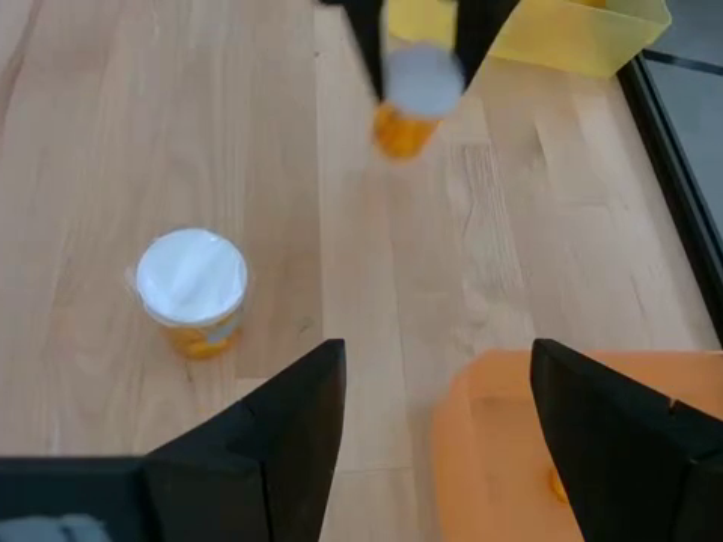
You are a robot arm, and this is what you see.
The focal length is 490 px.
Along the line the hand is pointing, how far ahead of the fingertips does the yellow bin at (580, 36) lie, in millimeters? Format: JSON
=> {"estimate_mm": 375}
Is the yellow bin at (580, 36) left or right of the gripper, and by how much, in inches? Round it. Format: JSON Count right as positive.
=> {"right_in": 6}
